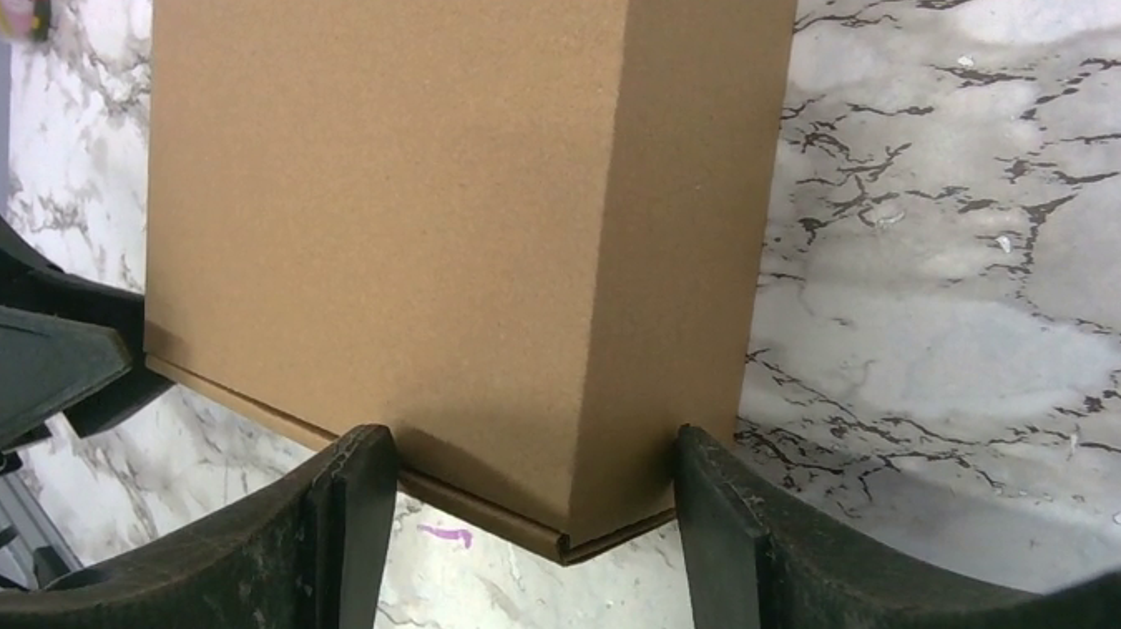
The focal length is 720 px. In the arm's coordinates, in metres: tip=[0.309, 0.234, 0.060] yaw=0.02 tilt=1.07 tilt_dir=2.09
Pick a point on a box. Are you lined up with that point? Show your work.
Box: pixel (467, 126)
Spot straight below the gripper: (532, 442)
Offset right in the picture ≈ 0.001 m
Offset up in the picture ≈ 0.061 m
Picture right, in the arm's axes = (cos(yaw), sin(yaw)) = (cos(0.02), sin(0.02)) = (1.000, 0.020)
Picture up, in the arm's axes = (-sin(yaw), cos(yaw)) = (-0.020, 1.000)
Move = offset right × picture right + offset up × picture up = 0.001 × (1.000, 0.020) + 0.061 × (-0.020, 1.000) = (0.000, 0.061) m
Goal = tip + move = (0.309, 0.234) + (0.000, 0.061) = (0.309, 0.295) m
Distance to move = √(0.000² + 0.061²) = 0.061 m
Lined up (within 0.02 m)? 0.061 ≥ 0.02, so no
